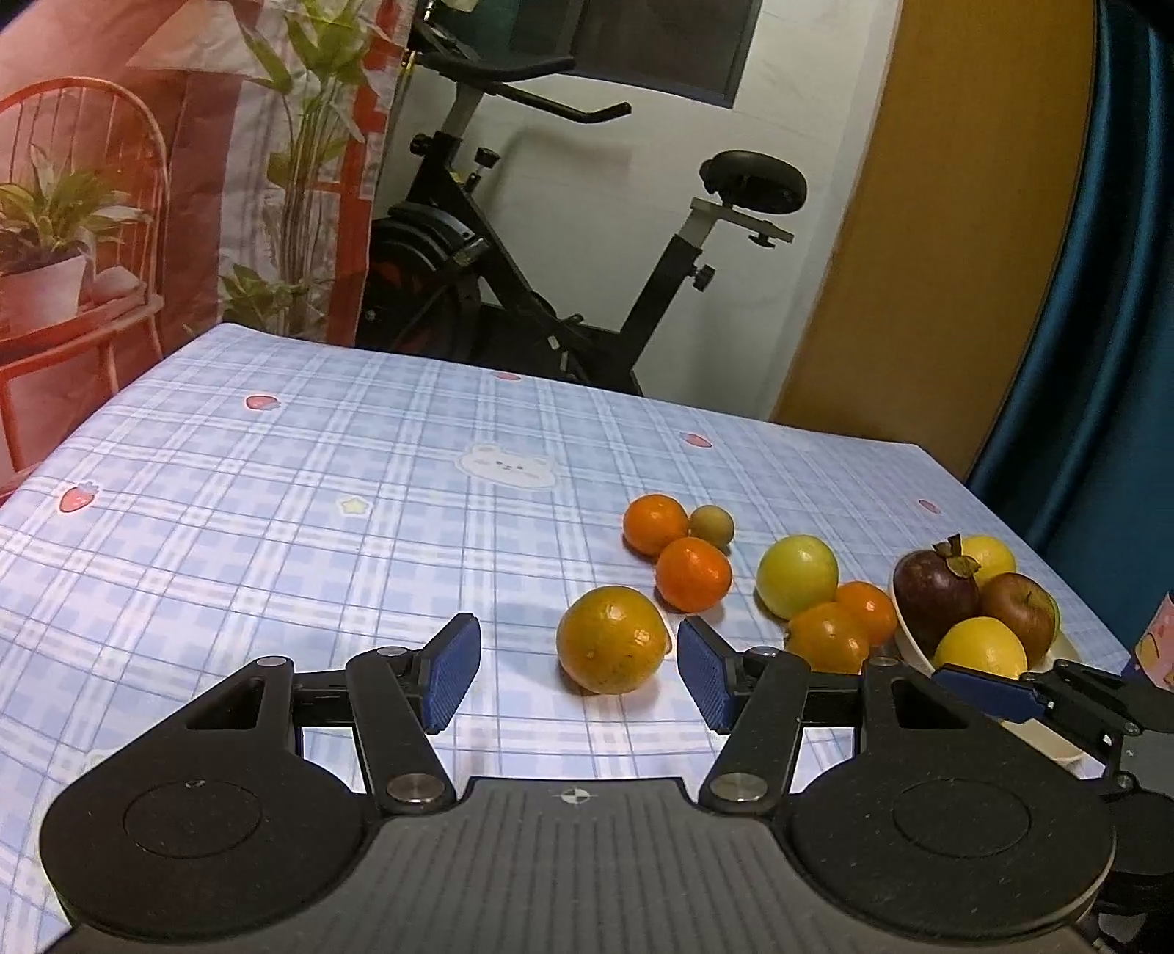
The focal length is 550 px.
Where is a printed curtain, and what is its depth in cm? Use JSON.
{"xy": [183, 183], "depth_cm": 54.9}
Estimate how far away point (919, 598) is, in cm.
26.3
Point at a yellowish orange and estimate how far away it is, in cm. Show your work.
Location: (613, 638)
Endpoints: (571, 681), (651, 601)
Size in pixels = sqrt((651 - 571)^2 + (681 - 601)^2) = 113 px
Actual size: about 4.3 cm
Distance from the camera = focal length * actual size / size in pixels = 550 * 4.3 / 113 = 20.9 cm
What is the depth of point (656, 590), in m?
0.279
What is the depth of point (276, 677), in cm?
8.3
